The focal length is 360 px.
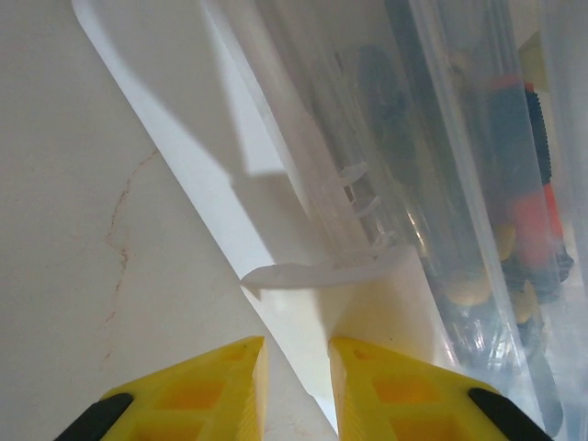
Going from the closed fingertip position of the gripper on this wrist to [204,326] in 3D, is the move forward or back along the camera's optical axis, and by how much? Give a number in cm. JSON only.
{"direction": "forward", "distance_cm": 4.4}

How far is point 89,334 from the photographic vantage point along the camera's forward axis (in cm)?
11.0

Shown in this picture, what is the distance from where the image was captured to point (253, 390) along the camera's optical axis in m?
0.069

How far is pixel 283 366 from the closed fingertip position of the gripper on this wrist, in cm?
7.9

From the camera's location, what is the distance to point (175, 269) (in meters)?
0.131

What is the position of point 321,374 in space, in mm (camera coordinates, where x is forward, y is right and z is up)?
(99, 7, -42)

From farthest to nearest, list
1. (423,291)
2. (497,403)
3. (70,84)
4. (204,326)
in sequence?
(204,326), (70,84), (423,291), (497,403)

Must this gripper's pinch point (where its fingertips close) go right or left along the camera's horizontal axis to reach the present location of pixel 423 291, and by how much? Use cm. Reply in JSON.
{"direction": "right", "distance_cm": 3.0}

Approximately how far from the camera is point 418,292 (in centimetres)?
8.7

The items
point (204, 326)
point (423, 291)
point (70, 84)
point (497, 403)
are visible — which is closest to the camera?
point (497, 403)

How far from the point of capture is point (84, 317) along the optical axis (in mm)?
109

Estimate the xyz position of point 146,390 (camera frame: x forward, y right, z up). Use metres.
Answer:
(0.065, -0.027, -0.031)

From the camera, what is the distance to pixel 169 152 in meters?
0.126

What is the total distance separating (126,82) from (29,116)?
0.031m

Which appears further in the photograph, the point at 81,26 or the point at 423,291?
the point at 81,26

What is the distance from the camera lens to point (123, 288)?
0.387ft

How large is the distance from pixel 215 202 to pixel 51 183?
1.96 inches

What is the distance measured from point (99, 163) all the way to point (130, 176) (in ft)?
0.033

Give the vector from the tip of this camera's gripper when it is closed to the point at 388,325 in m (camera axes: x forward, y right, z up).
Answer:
(-0.008, 0.021, 0.010)

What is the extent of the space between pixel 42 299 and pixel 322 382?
8.3cm

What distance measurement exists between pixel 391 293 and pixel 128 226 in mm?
87

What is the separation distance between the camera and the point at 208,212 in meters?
0.136

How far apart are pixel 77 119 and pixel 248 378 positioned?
95 millimetres

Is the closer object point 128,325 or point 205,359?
point 205,359

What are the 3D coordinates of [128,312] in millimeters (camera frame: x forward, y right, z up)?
(118, -55, -31)

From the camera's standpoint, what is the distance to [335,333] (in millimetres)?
88

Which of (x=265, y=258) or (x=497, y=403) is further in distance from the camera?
(x=265, y=258)
